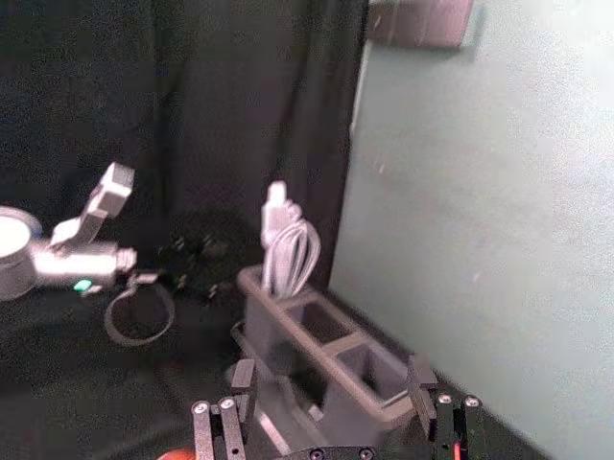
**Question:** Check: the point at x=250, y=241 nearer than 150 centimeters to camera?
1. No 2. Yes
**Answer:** 2.

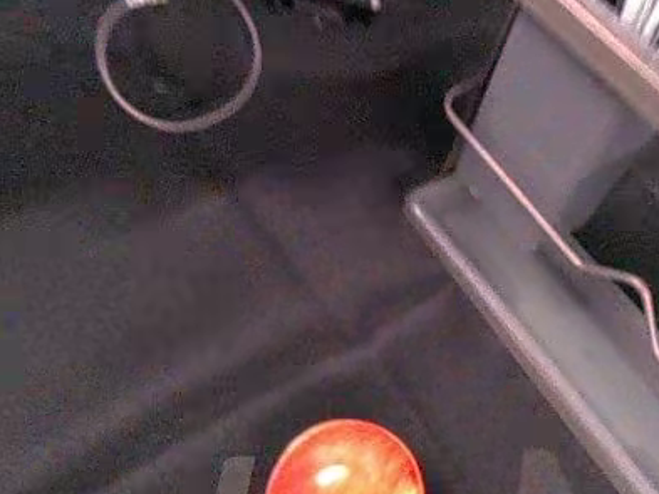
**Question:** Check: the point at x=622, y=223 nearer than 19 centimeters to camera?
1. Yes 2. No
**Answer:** 2.

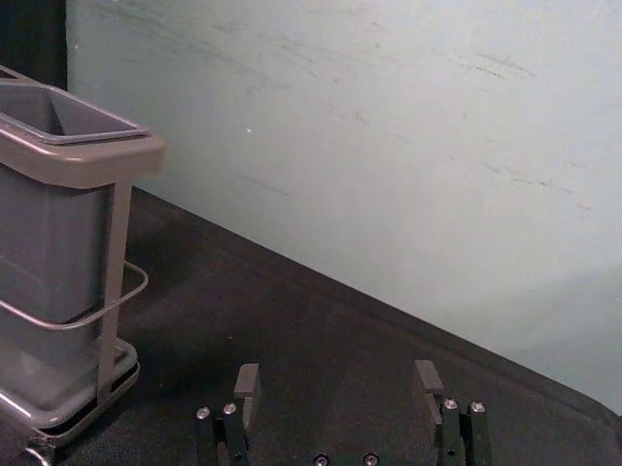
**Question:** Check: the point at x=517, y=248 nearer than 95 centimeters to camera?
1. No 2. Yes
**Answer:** 2.

